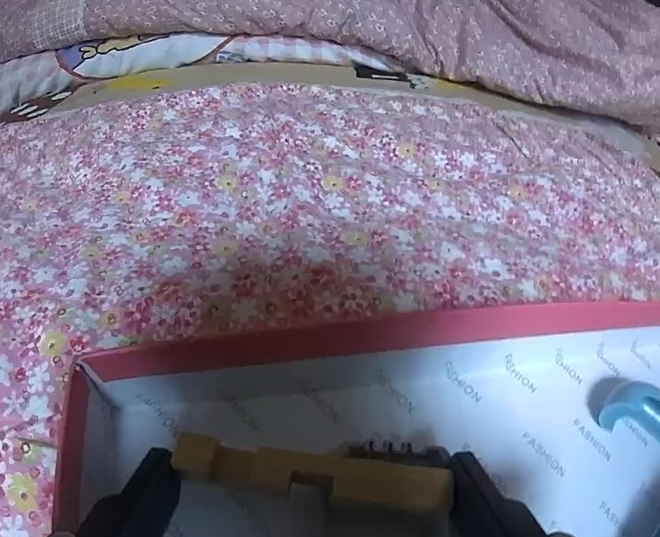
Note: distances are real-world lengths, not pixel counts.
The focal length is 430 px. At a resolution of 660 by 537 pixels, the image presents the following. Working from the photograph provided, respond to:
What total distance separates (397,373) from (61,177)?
0.256m

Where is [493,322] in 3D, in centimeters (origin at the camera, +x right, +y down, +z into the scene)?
(5.7, 1.7, 14.0)

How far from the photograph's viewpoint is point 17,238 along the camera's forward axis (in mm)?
197

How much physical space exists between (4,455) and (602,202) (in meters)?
0.431

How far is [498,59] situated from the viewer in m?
0.529

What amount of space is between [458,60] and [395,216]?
445 mm

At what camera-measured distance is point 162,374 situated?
0.395 feet

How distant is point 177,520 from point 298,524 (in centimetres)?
3.7

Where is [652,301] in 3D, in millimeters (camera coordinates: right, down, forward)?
(145, 8, 153)

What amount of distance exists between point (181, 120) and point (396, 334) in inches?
10.73

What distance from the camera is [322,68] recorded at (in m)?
0.564

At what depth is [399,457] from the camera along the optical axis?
122mm

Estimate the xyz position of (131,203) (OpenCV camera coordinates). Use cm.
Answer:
(-11.3, -4.1, 22.8)

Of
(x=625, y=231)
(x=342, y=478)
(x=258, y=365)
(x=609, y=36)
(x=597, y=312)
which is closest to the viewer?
(x=342, y=478)

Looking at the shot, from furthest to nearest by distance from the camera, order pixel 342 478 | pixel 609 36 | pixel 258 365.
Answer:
pixel 609 36 > pixel 258 365 > pixel 342 478

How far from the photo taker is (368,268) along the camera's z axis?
19.0 cm

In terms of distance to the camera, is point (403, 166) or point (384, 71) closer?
point (403, 166)

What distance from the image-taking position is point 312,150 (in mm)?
299

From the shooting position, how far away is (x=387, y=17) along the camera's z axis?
1.729 ft

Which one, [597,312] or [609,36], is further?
[609,36]

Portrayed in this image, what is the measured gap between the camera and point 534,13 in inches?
20.31

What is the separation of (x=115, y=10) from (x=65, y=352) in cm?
55.1

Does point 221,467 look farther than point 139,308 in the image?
No
